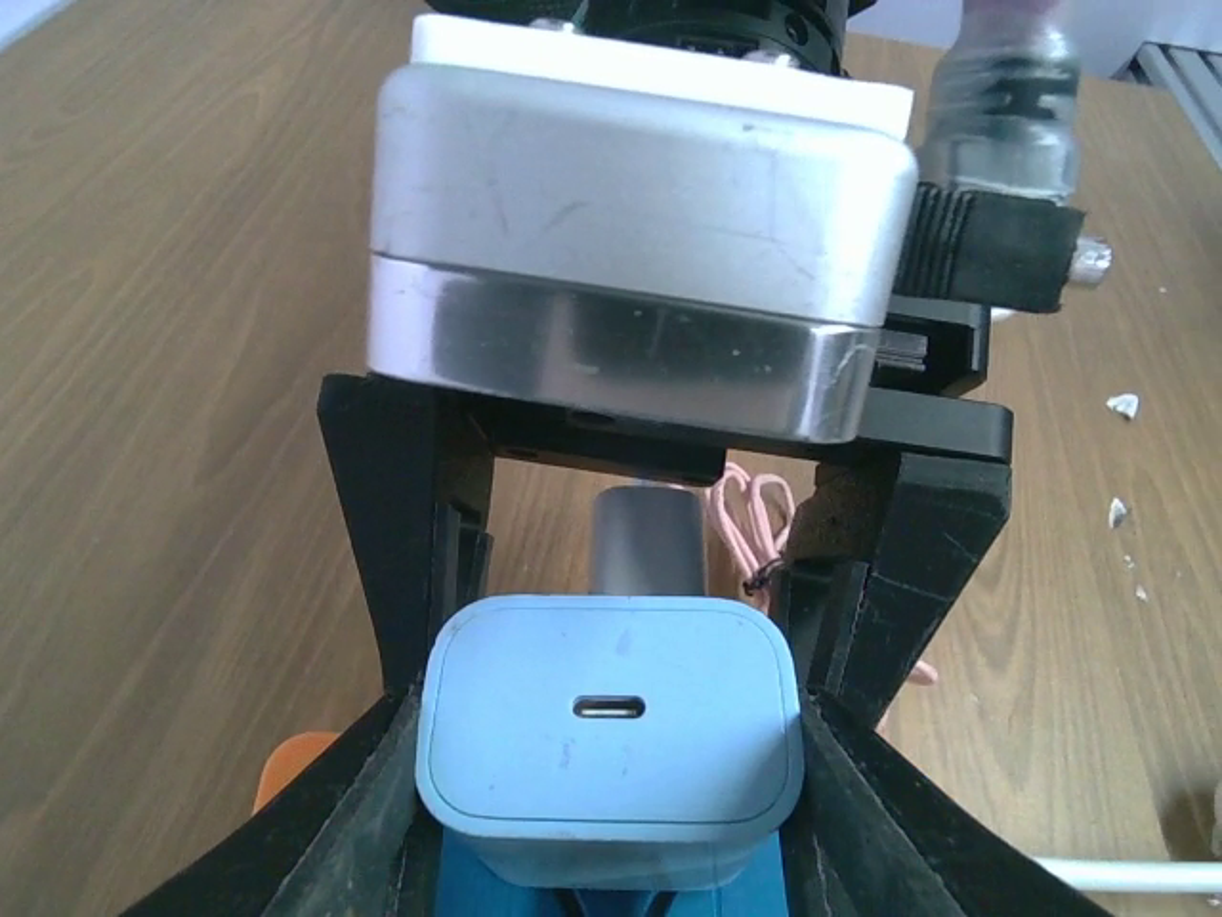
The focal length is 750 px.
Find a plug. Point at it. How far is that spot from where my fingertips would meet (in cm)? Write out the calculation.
Where the fingertips would meet: at (614, 735), depth ≈ 9.5 cm
Plug: at (606, 755), depth ≈ 8.1 cm
Ahead = object depth - fingertip depth = 8.1 - 9.5 = -1.4 cm
Right of the fingertips ≈ -0.1 cm
Down from the fingertips ≈ -0.3 cm
Distance = √(ahead² + right² + down²) = √((-1.4)² + (-0.1)² + (-0.3)²) = 1.4 cm
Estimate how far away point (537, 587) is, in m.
0.244
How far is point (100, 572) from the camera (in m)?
0.231
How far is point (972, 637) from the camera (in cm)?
25.0
